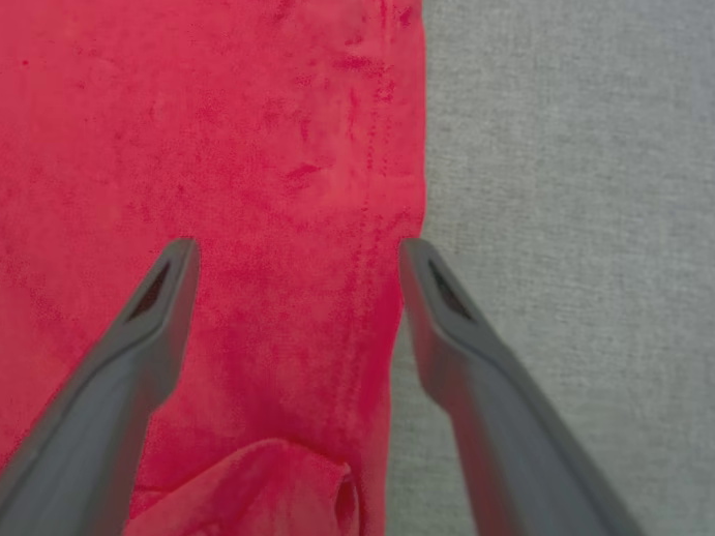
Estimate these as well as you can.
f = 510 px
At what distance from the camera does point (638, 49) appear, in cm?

I'd say 19.1 centimeters.

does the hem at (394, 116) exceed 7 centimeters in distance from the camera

yes

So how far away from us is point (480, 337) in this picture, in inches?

Around 3.3 inches.

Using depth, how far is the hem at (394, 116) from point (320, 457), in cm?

The distance is about 10.9 centimeters.

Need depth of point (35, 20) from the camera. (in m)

Looks like 0.158 meters.

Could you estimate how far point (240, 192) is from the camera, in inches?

Maybe 6.3 inches.

